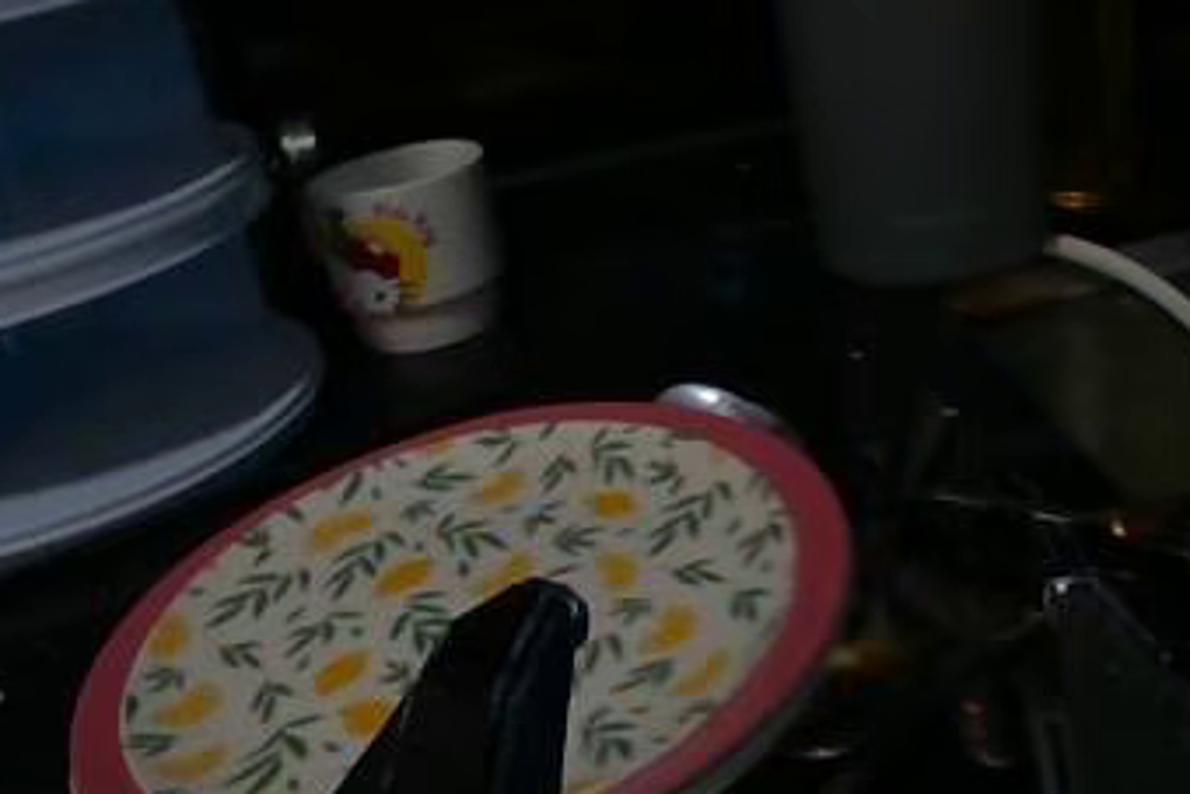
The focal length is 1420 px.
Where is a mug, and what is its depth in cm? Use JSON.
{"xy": [418, 239], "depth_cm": 63.2}
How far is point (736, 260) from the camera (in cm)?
69.3
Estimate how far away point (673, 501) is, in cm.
41.9
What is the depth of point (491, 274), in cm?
66.7
